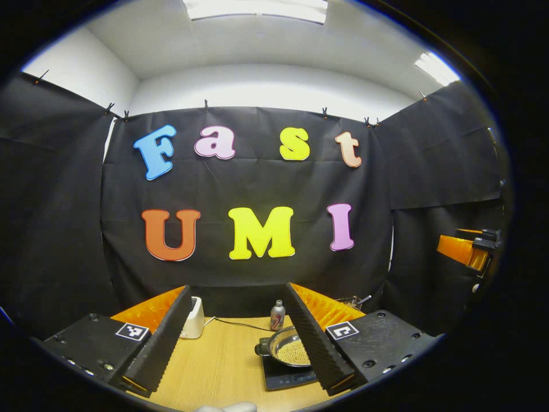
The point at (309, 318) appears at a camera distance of 8.9cm.
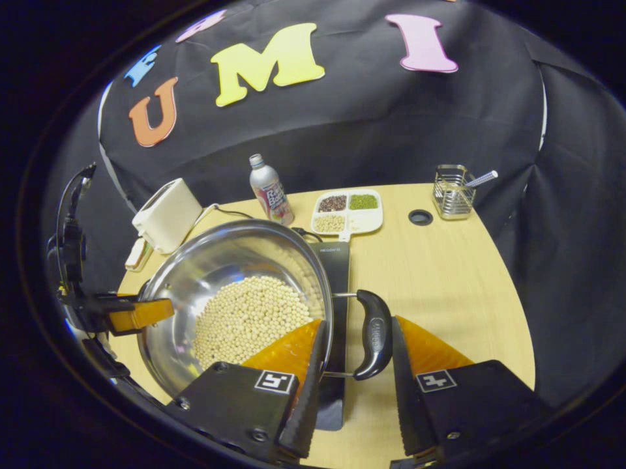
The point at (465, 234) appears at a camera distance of 33.8cm.
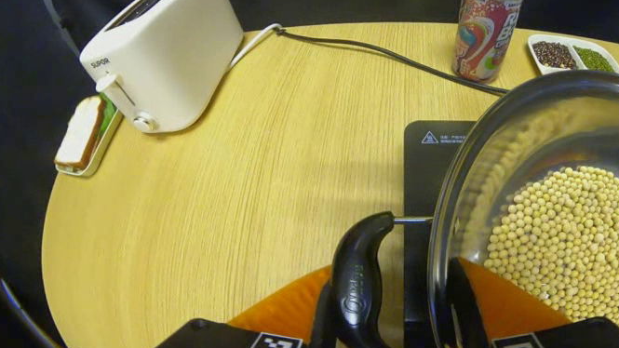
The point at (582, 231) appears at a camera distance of 13.6cm.
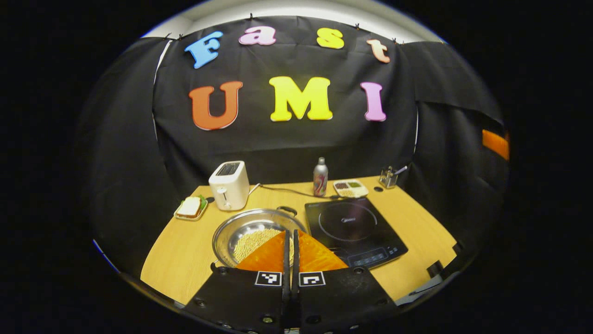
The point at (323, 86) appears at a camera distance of 71.1cm.
